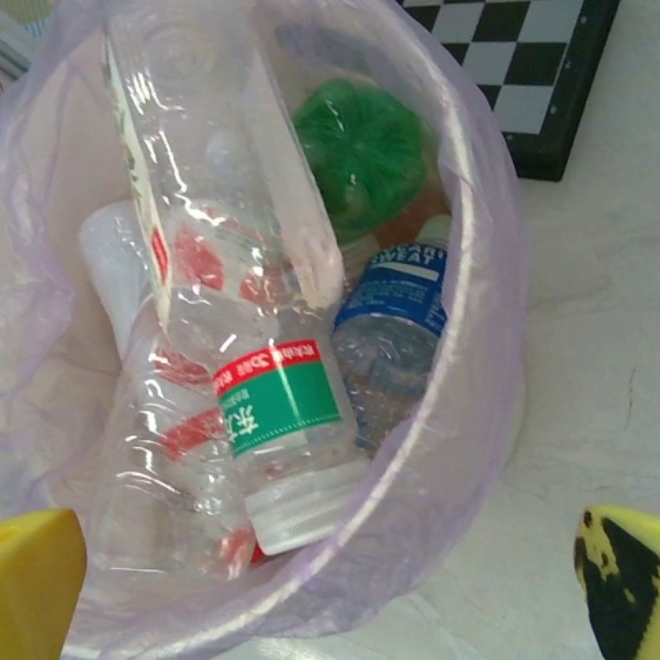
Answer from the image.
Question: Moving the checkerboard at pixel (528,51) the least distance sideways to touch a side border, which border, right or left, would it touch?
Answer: Right

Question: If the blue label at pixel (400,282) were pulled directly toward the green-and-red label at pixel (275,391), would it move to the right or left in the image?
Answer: Left

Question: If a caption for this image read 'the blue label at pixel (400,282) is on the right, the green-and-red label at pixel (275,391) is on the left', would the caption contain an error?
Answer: No

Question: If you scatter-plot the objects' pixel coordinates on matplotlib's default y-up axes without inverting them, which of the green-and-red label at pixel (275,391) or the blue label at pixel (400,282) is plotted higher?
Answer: The green-and-red label

